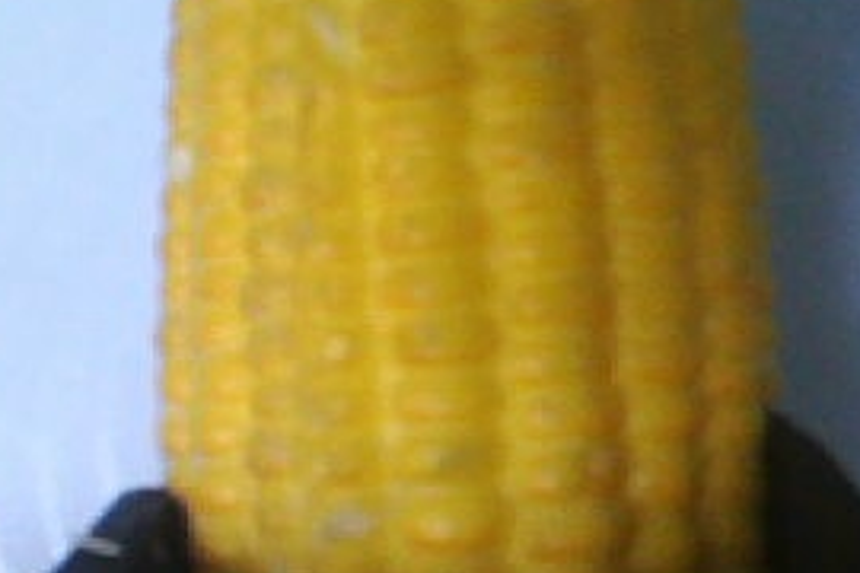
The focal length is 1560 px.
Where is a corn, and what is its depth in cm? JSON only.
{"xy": [469, 326], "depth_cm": 10.4}
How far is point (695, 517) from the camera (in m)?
0.105
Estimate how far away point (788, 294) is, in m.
0.154
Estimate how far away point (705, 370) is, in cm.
10.9
